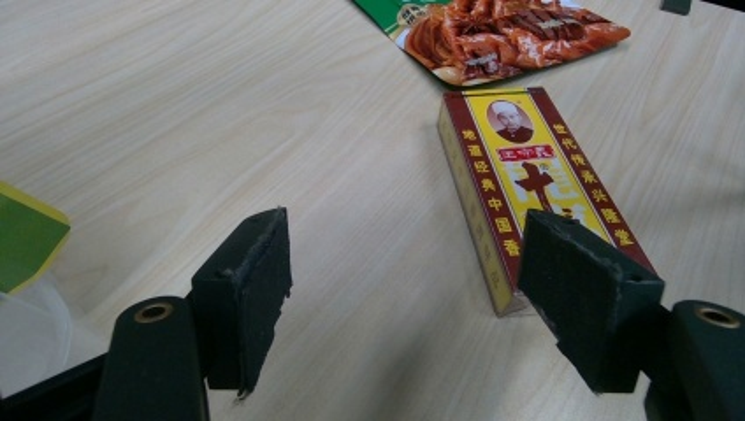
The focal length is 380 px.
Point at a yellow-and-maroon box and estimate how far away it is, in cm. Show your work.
Pixel: (520, 169)
Edge pixels: (463, 208), (590, 168)
Size in the image = √((590 − 463)² + (208 − 168)²) = 133 px
Actual size ≈ 6.1 cm
Depth = focal length × actual size / size in the image = 380 × 6.1 / 133 = 17.4 cm
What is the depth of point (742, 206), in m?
0.196
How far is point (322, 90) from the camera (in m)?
0.244
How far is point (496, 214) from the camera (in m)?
0.160
